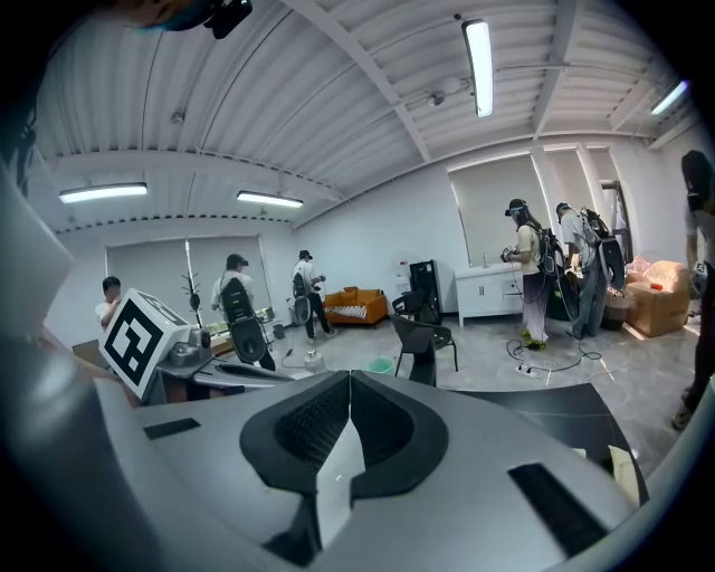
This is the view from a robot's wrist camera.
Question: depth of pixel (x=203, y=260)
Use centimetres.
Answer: 277.2 cm.

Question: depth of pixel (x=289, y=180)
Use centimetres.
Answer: 228.0 cm.

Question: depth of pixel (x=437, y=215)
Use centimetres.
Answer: 252.6 cm.

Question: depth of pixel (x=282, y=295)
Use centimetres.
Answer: 400.2 cm.

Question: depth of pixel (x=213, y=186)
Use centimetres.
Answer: 190.7 cm.

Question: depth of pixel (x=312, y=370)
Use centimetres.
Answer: 50.1 cm.

